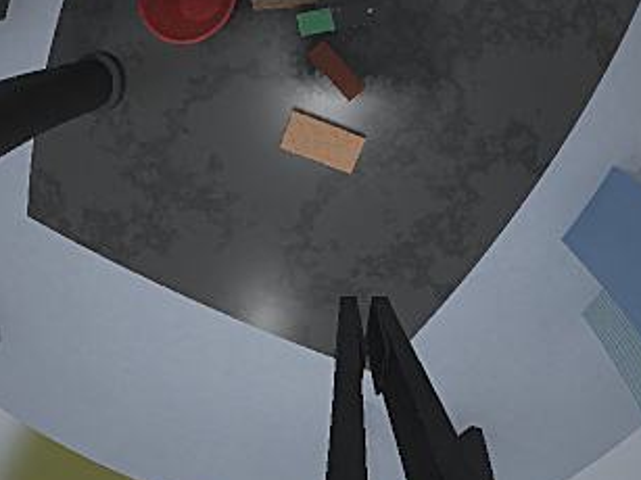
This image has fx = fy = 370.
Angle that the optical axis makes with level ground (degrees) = 60
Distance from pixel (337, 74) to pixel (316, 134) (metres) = 0.08
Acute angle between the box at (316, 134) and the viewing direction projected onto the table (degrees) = 71
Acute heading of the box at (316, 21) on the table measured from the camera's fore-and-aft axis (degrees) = 76
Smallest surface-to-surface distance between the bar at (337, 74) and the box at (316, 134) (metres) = 0.03
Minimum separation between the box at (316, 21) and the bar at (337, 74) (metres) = 0.01
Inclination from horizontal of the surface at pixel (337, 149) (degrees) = 0
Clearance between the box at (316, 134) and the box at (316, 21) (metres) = 0.09
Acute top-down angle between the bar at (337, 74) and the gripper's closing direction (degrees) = 47
